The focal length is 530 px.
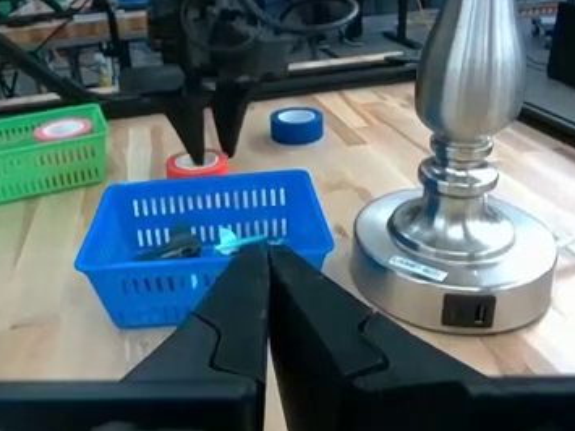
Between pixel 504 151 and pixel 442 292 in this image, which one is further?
pixel 504 151

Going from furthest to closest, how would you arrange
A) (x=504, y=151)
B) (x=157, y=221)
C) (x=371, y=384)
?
1. (x=504, y=151)
2. (x=157, y=221)
3. (x=371, y=384)

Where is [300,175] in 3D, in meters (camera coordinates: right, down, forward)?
(0.009, -0.030, 0.397)

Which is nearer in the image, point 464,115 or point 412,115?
point 464,115

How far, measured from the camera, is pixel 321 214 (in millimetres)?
350

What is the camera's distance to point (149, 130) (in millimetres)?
669

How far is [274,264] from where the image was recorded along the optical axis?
96 millimetres

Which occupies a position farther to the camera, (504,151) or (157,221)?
(504,151)

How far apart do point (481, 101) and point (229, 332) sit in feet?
0.89

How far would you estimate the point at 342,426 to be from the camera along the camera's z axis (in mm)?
67

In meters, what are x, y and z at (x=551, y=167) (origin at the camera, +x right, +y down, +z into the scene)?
(0.249, -0.047, 0.528)

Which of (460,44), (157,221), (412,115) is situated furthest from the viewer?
(412,115)

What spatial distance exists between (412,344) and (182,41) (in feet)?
1.33

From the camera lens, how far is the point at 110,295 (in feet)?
1.04

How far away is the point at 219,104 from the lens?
20.30 inches

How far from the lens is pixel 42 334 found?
33.2 centimetres

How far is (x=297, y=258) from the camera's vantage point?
0.10 meters

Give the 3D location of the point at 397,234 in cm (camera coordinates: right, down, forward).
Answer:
(7.0, 1.2, 35.3)

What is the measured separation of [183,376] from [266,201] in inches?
13.78

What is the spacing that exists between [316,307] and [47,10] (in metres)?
2.05

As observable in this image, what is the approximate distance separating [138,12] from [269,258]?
1.76 metres

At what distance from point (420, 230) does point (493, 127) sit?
0.08 metres

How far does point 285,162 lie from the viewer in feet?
1.83
